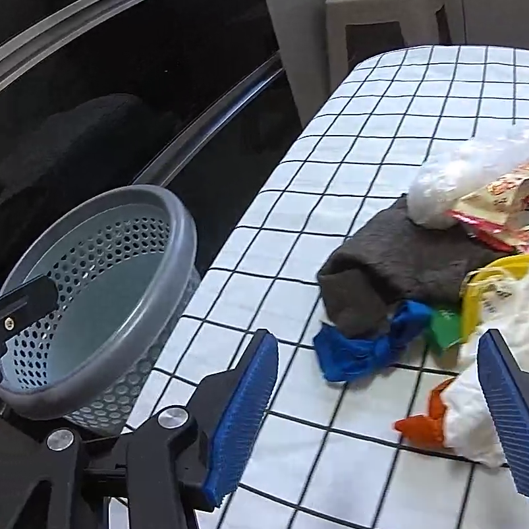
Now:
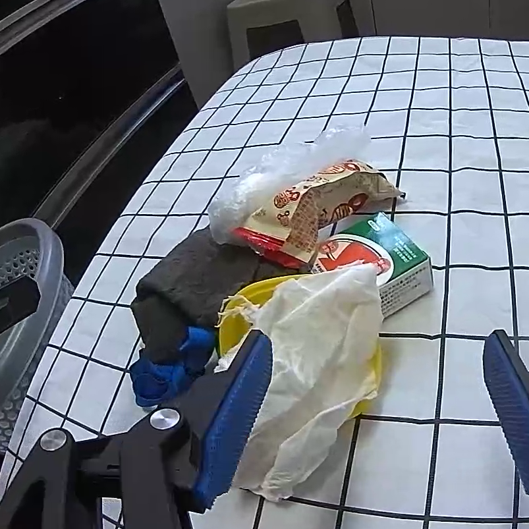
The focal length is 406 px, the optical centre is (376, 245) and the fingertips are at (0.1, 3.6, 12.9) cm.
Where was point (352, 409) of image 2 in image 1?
out of view
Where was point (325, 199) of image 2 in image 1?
[526, 192]
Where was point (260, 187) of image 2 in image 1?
[466, 174]
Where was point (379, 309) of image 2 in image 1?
out of view
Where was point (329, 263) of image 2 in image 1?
out of view
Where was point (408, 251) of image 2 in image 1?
out of view
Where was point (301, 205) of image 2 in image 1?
[515, 195]
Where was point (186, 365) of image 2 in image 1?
[395, 339]
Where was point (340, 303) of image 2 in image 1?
out of view
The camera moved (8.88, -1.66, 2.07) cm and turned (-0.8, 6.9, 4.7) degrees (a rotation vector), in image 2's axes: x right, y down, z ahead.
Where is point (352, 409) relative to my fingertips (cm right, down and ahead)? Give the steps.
Match in image 1: out of view, so can't triangulate
Depth by eye ~ 16.6 cm
Right of the camera ~ -1.0 cm
Down from the camera ~ 7.1 cm
Offset = (right, down, depth) - fingertips = (-1.0, 7.1, 16.6) - (0.1, 3.6, 12.9) = (-1.1, 3.5, 3.7) cm
Would closing now pinch that exact spot? no
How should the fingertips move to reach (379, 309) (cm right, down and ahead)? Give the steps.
Match in image 1: out of view, so can't triangulate
Depth by eye ~ 17.7 cm
Right of the camera = (x - centre x) * depth / focal length = (379 - 376) * 17.7 / 406 = 0.1 cm
Down from the camera = (y - centre y) * depth / focal length = (309 - 245) * 17.7 / 406 = 2.8 cm
Offset = (right, down, depth) - fingertips = (0.1, 2.8, 17.7) - (0.1, 3.6, 12.9) = (0.0, -0.8, 4.8) cm
Would closing now pinch that exact spot? no
